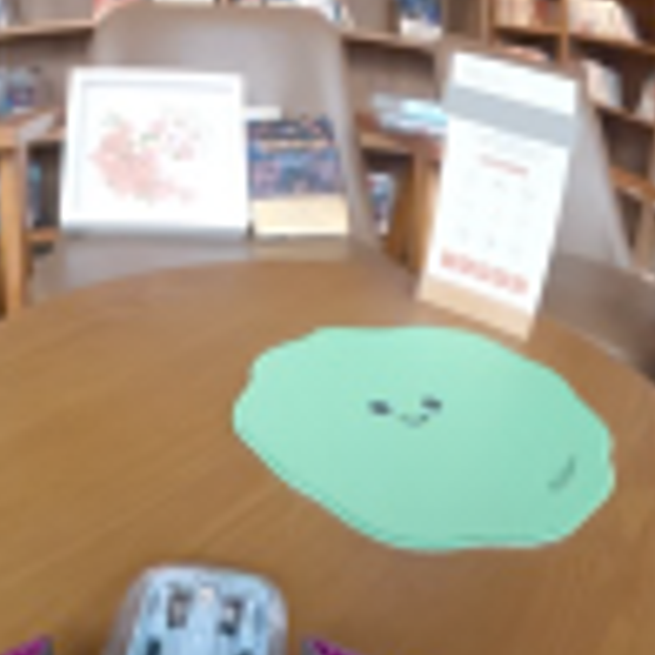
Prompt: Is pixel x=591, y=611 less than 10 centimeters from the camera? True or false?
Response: false

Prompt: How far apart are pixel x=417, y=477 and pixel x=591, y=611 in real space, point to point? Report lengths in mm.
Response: About 117 millimeters apart.

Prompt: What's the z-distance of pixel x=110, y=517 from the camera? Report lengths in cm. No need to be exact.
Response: 24 centimeters from the camera.

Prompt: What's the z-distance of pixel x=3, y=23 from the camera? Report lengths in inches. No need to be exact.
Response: It's 59 inches away.

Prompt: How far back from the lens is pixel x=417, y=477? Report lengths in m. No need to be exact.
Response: Around 0.30 meters.

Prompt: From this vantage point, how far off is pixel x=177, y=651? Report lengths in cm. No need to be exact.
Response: I'd say 17 centimeters.

